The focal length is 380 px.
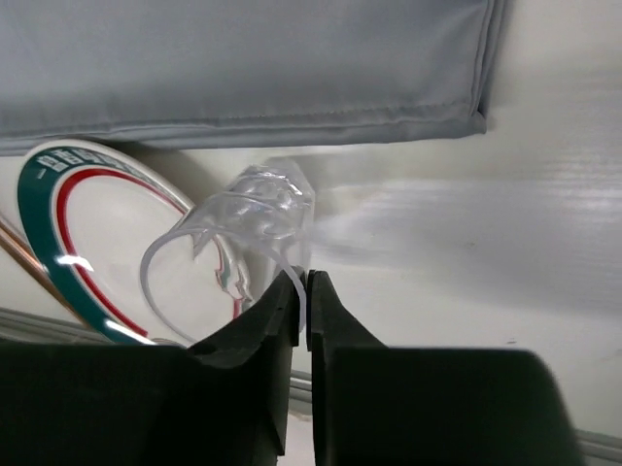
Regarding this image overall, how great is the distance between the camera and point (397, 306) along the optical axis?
8.37 inches

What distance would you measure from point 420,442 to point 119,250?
29.9cm

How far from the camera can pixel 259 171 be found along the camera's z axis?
195 mm

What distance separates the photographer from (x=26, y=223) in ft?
0.900

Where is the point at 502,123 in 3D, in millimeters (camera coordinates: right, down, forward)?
(70, -41, 145)

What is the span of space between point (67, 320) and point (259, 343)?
0.395 meters

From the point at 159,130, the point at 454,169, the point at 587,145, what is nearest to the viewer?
the point at 587,145

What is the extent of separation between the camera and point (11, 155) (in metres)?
0.269

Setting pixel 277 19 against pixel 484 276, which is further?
pixel 484 276

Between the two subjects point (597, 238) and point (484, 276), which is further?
point (484, 276)

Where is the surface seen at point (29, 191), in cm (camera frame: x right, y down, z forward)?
(-19.6, -2.6, 25.4)

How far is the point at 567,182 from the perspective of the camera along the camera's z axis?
5.80 inches

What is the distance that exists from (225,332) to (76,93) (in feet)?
0.644

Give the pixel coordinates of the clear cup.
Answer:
(244, 234)

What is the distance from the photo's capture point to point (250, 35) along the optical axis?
0.519 ft

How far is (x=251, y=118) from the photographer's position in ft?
0.595

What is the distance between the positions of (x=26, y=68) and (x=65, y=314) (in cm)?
25.3

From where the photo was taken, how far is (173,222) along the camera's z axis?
9.52 inches
